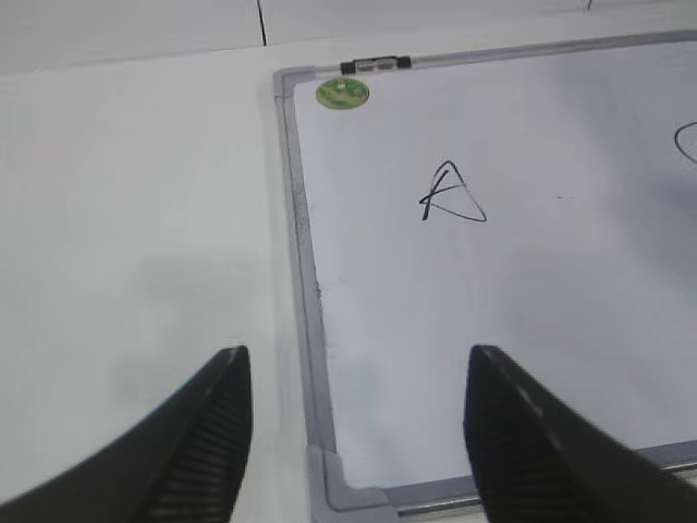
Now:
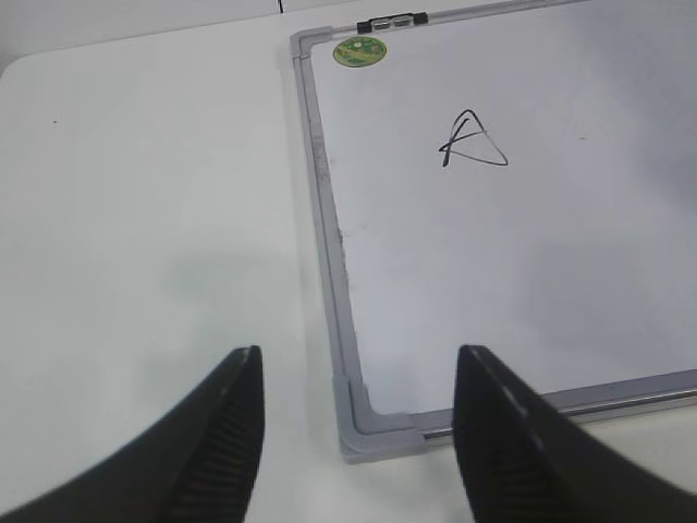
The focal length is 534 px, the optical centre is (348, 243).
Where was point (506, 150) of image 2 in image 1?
[485, 206]
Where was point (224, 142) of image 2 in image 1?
[202, 182]
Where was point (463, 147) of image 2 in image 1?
[443, 200]
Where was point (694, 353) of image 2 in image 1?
[664, 430]
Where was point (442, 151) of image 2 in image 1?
[422, 204]
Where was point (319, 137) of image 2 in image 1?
[299, 183]
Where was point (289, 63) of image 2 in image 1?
[270, 101]
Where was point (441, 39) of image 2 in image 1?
[424, 85]
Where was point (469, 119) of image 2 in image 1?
[450, 171]
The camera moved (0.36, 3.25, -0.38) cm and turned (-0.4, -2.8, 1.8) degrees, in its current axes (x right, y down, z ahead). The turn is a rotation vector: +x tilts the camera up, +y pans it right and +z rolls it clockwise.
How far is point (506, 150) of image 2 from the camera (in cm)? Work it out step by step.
Same point in image 1: (485, 206)
Lens distortion: small
Without the rotation = (485, 206) rotated by (0.4, 2.8, -1.8) degrees = (512, 197)
Shift in y = 197 − 150 = 47 px
Pixels from centre = 197 − 243 = -46 px
Depth = (focal length × move down − pixels from centre × move ahead) ÷ shift = (534 × 3.25 − (-46) × (-0.38)) ÷ 47 = (1735.5 − 17.48) ÷ 47 = 1718.02 ÷ 47 = 36.6 cm
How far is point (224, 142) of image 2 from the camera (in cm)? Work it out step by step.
Same point in image 1: (202, 182)
Lens distortion: small
Without the rotation = (202, 182) rotated by (0.4, 2.8, -1.8) degrees = (228, 183)
Shift in y = 183 − 142 = 41 px
Pixels from centre = 183 − 243 = -60 px
Depth = (focal length × move down − pixels from centre × move ahead) ÷ shift = (534 × 3.25 − (-60) × (-0.38)) ÷ 41 = (1735.5 − 22.8) ÷ 41 = 1712.7 ÷ 41 = 41.8 cm
